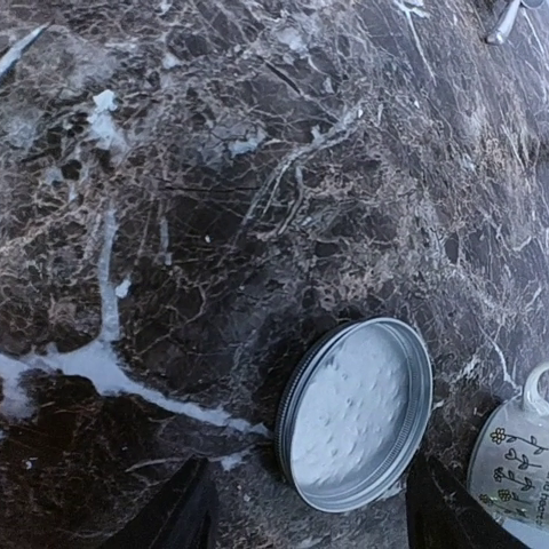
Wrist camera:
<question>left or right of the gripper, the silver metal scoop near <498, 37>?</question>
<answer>Right.</answer>
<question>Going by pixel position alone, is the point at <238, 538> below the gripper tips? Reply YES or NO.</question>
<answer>YES.</answer>
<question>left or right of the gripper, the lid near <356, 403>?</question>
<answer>Right.</answer>
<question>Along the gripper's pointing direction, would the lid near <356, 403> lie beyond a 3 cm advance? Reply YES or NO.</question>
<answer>YES.</answer>
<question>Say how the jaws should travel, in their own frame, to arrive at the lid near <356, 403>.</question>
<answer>1.9 cm to the right / 2.9 cm down / 5.8 cm forward.</answer>
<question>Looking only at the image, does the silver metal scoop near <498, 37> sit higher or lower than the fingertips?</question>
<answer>Higher.</answer>
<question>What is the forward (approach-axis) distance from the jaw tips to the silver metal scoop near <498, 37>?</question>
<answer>21.8 cm.</answer>
